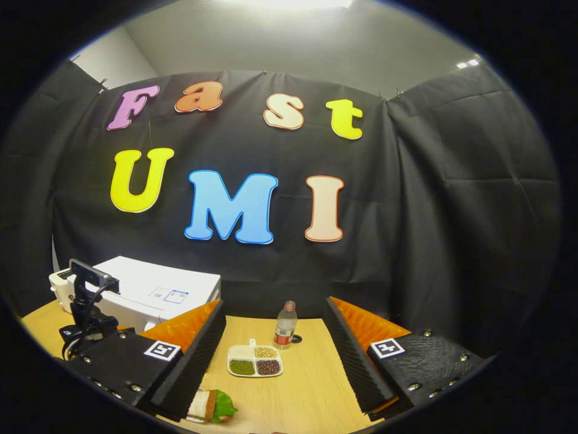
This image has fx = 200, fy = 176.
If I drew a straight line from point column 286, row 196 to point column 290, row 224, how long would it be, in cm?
12.7 centimetres

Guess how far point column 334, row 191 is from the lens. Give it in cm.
81.1 centimetres

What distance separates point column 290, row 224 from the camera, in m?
0.777 metres

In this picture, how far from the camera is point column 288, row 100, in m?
0.775 metres

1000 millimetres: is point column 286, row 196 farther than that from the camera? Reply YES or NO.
NO

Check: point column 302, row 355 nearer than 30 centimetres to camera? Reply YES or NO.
NO

